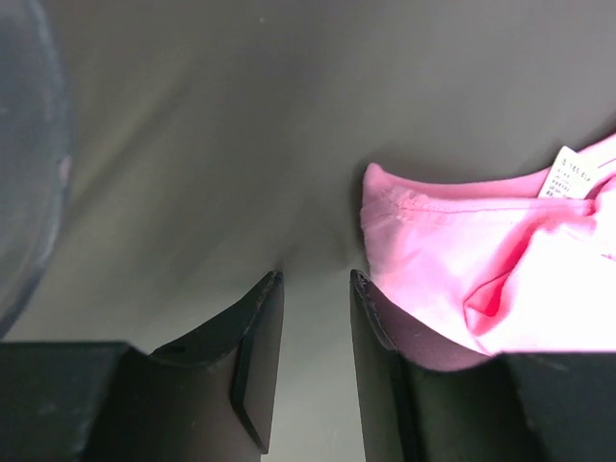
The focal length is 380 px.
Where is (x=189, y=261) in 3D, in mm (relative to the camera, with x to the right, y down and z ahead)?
(-46, 11, 139)

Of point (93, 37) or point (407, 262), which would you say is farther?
point (407, 262)

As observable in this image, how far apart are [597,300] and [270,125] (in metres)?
0.185

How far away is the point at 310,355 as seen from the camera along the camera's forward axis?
0.553ft

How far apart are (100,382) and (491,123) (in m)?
0.164

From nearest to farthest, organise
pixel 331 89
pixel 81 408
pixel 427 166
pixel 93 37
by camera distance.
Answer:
pixel 81 408 → pixel 93 37 → pixel 331 89 → pixel 427 166

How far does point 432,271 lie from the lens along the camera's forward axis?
0.532 feet

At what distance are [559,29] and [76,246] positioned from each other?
20.1 cm

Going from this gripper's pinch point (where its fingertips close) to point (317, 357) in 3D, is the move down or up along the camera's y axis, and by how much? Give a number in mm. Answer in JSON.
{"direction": "down", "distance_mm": 38}

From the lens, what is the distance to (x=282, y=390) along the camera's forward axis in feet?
0.560

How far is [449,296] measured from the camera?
0.169 metres

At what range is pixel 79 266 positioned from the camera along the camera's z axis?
12.9cm

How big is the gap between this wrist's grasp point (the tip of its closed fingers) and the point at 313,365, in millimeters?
47

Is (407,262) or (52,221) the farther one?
(407,262)

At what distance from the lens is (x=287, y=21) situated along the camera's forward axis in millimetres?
122

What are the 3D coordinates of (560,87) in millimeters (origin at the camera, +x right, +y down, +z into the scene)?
(106, -62, 158)

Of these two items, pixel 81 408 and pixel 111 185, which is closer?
pixel 81 408

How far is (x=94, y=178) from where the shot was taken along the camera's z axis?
0.398ft

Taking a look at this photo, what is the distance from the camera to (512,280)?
157 mm

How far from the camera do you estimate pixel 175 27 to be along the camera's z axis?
114 mm

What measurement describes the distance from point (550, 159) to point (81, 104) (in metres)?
0.187

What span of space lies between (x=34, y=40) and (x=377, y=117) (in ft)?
0.360

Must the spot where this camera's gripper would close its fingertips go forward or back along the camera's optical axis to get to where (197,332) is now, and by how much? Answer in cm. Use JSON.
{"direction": "back", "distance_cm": 6.4}

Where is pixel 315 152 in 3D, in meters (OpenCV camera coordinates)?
(0.001, -0.029, 0.139)

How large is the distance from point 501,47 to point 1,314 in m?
0.207

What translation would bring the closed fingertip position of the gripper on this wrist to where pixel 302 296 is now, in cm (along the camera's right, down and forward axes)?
(-0.5, 0.8, 0.8)

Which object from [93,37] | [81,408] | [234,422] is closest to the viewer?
[81,408]
